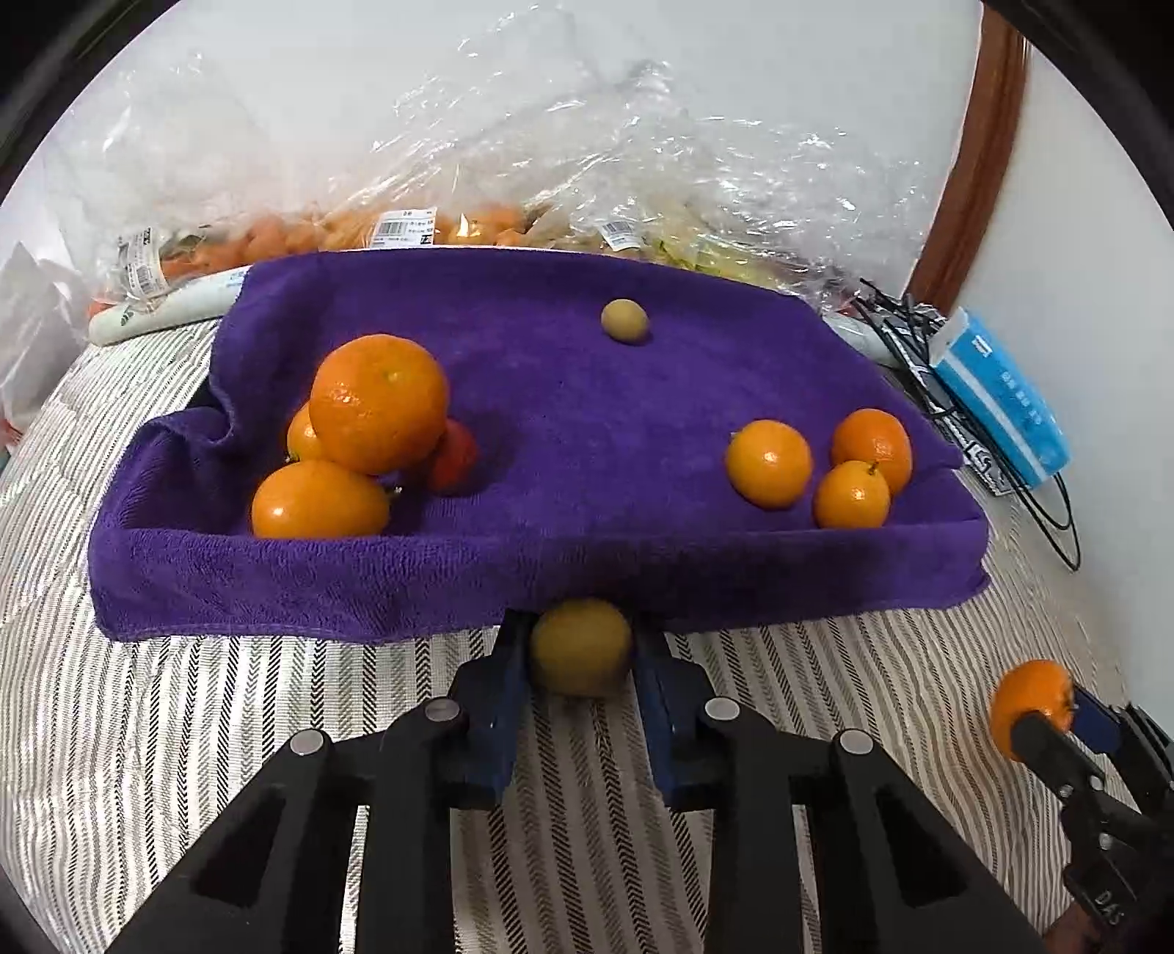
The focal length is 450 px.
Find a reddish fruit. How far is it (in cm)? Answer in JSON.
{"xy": [456, 459], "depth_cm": 14.0}
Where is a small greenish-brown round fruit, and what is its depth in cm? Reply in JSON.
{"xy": [624, 321], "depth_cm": 22.4}
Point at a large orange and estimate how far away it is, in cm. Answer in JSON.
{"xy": [378, 404], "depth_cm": 10.8}
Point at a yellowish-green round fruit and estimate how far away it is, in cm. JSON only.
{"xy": [582, 646], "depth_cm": 10.4}
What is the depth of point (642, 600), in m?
0.117
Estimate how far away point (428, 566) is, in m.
0.098
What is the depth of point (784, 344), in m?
0.258
